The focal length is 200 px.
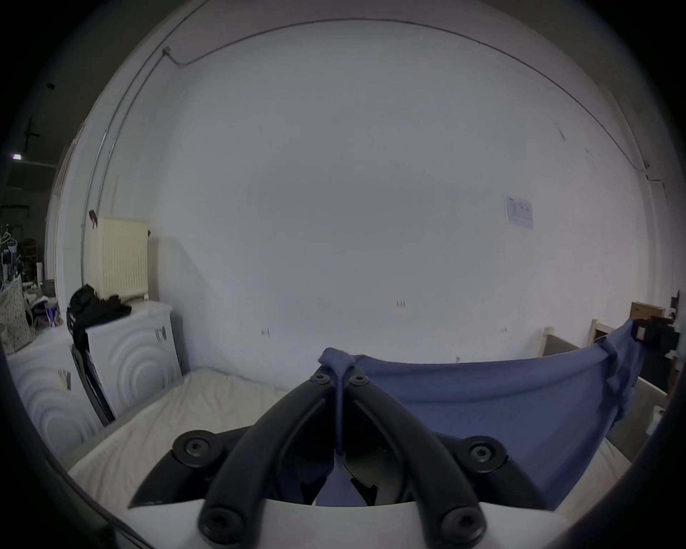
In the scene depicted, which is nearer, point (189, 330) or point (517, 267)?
point (517, 267)

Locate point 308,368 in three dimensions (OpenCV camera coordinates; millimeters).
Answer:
(-177, 467, 949)

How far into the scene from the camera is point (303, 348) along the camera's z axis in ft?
3.10

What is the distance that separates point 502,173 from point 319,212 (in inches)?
39.53

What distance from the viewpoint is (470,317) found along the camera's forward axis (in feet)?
2.84

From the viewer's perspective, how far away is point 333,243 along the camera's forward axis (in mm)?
896

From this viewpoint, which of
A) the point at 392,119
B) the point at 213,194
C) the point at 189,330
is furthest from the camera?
the point at 189,330

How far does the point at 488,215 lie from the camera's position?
2.686 ft

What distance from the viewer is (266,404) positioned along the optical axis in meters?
0.73

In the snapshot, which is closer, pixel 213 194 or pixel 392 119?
pixel 392 119

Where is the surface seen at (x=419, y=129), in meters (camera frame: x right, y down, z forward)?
(0.381, -0.735, 0.808)

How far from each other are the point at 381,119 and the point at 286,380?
143.4cm

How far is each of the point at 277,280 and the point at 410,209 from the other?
69.6 centimetres

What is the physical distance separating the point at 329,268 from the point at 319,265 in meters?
0.05

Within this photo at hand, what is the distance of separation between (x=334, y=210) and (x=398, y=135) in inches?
19.87

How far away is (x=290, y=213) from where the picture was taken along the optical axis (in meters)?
0.90

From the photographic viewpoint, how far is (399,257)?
0.88m

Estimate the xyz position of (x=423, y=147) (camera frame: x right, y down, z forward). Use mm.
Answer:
(390, -623, 818)

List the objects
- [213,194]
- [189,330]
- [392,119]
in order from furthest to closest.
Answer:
[189,330] → [213,194] → [392,119]

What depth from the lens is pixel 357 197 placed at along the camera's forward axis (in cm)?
87.0

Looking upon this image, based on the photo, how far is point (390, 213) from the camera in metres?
0.86

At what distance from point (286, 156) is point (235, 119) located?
49.8 centimetres

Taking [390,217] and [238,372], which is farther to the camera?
[238,372]
